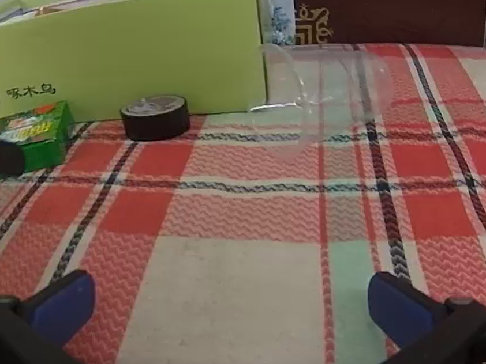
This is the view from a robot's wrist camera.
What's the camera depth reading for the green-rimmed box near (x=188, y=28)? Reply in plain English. Looking through the camera, the green-rimmed box near (x=188, y=28) is about 264 millimetres away.
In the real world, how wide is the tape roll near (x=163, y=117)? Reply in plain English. The breadth of the tape roll near (x=163, y=117) is about 44 millimetres.
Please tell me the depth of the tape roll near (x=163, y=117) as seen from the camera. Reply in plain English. The tape roll near (x=163, y=117) appears at a camera distance of 272 millimetres.
